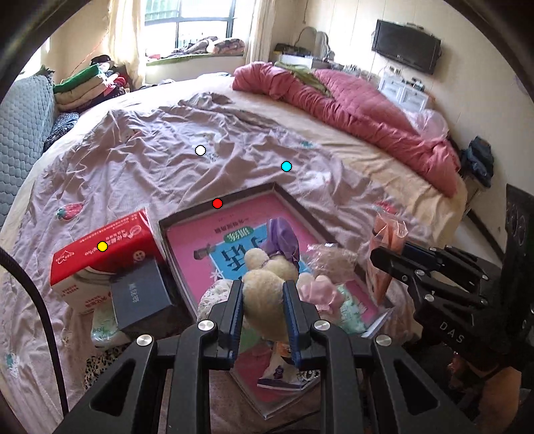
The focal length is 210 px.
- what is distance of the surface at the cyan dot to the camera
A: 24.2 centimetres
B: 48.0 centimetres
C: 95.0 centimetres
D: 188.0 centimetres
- B
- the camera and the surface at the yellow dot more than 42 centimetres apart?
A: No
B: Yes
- A
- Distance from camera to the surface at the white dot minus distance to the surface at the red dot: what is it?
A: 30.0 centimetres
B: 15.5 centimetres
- B
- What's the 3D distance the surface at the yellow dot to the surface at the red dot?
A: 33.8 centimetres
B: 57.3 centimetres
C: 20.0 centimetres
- C
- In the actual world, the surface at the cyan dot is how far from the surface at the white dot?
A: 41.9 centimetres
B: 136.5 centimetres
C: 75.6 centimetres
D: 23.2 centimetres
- D
